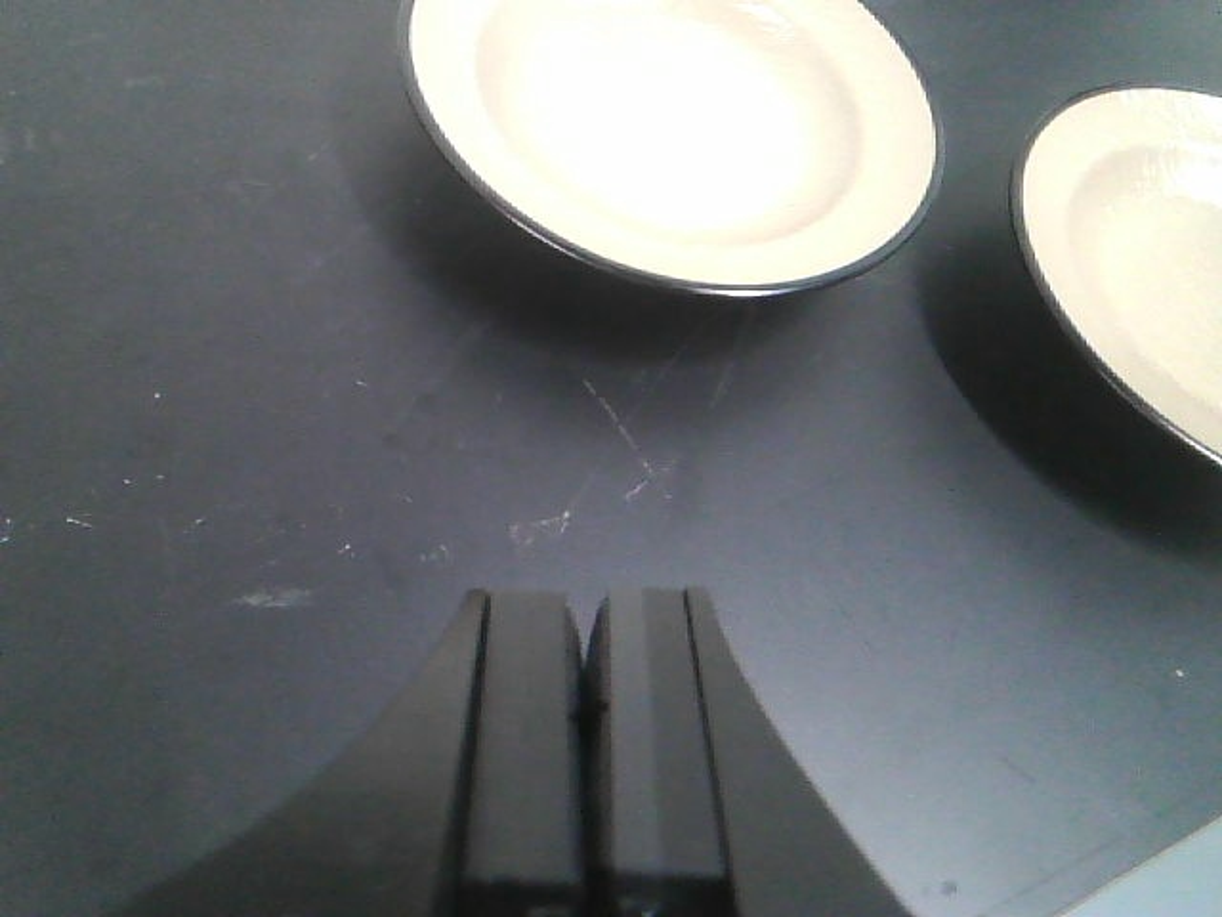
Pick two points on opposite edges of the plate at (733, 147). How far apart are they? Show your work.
True size ≈ 20.3 cm
Edge pixels: (440, 147), (938, 147)
Size in pixels = 938 - 440 = 498 px
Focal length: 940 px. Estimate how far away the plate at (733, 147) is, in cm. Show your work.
Depth = focal length * true size / size in pixels = 940 * 20.3 / 498 = 38.3 cm
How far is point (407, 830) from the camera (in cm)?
7.0
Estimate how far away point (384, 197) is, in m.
0.391
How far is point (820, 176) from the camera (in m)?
0.392
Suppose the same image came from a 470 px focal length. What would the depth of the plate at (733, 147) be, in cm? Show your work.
Depth = focal length * true size / size in pixels = 470 * 20.3 / 498 = 19.2 cm
